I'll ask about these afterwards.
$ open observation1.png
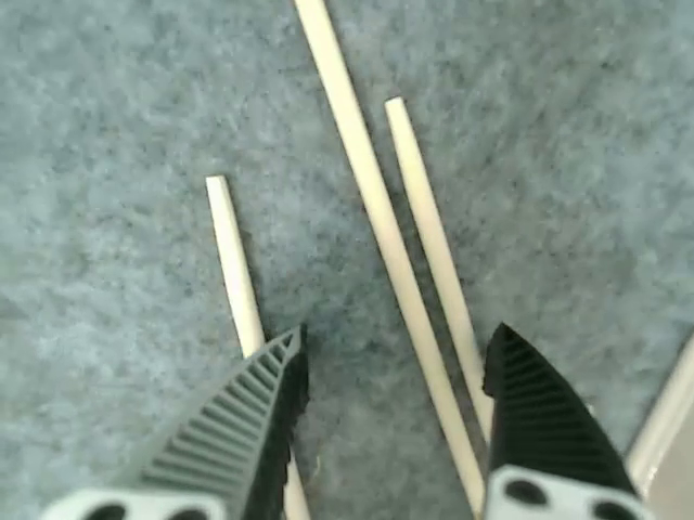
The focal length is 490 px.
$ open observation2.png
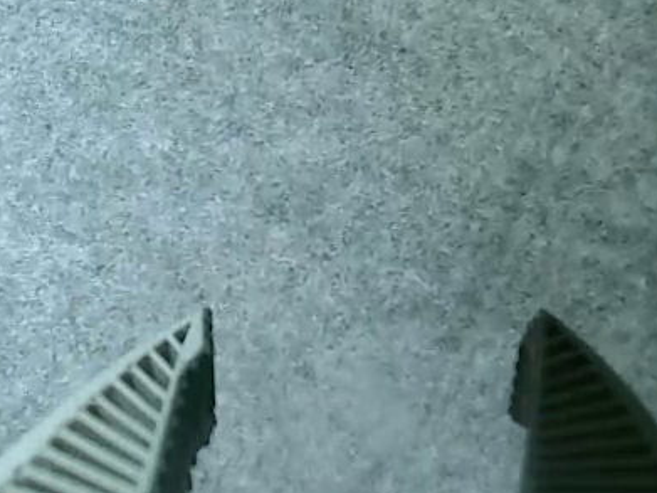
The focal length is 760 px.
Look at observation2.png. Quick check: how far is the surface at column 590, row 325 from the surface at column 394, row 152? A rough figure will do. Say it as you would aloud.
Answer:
seven centimetres
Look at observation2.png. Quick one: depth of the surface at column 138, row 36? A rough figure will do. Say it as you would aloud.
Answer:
twenty-four centimetres
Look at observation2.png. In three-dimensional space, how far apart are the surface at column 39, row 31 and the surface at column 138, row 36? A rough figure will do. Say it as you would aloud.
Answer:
three centimetres
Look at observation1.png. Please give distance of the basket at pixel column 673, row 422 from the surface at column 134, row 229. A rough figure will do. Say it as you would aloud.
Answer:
fifteen centimetres
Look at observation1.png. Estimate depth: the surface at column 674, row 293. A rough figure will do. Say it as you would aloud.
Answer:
thirteen centimetres
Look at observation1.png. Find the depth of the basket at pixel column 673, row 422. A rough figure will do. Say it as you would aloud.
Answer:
fourteen centimetres
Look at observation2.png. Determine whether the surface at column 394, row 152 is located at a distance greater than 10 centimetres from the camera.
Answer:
yep
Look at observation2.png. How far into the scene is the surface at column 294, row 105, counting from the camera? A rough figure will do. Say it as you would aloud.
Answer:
twenty-three centimetres
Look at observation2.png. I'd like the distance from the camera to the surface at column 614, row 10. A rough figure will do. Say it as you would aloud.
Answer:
twenty-two centimetres
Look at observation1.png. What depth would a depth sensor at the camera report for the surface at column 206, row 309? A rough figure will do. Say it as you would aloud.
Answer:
eleven centimetres
